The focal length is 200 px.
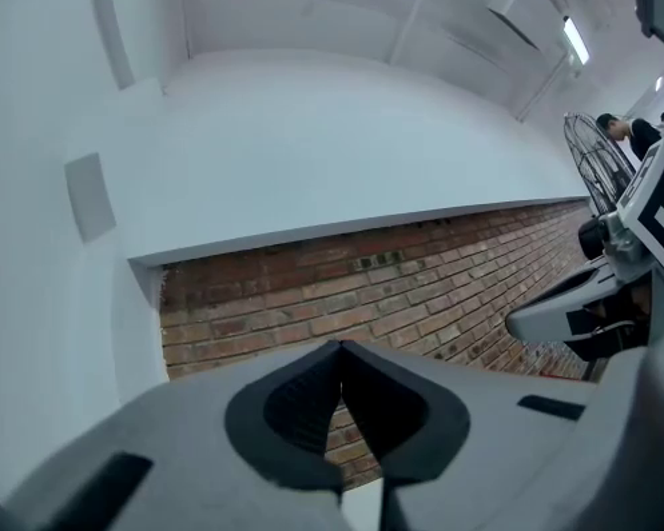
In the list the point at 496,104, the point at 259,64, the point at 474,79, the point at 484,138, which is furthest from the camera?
the point at 496,104

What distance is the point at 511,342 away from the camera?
746mm

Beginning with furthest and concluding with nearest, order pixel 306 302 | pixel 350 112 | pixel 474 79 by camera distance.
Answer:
1. pixel 474 79
2. pixel 350 112
3. pixel 306 302

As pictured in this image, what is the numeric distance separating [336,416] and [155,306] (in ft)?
2.206

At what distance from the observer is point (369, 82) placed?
104.6cm

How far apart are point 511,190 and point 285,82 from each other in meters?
1.502

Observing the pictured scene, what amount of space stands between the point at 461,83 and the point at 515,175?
5.246ft

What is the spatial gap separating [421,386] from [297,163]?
0.737 meters

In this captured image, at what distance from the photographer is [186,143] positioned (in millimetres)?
603

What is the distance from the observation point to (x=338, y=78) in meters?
0.990

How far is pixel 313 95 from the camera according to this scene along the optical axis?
2.781ft

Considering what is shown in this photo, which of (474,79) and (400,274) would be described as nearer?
(400,274)

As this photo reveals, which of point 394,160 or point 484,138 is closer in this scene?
point 394,160

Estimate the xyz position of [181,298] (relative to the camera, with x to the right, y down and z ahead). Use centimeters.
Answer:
(-50.0, 11.8, 58.7)

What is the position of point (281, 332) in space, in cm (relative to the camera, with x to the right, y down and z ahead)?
(-15.9, 21.3, 61.7)

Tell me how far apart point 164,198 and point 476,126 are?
202.2cm

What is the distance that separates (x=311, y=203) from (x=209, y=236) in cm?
32.3

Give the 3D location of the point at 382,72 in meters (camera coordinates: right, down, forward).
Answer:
(0.406, -1.551, 1.177)

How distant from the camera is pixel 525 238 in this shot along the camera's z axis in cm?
102.7

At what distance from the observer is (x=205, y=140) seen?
62.2cm

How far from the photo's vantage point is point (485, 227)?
3.157 feet

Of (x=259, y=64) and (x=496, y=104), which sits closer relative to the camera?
(x=259, y=64)

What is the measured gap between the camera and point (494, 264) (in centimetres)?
88.1
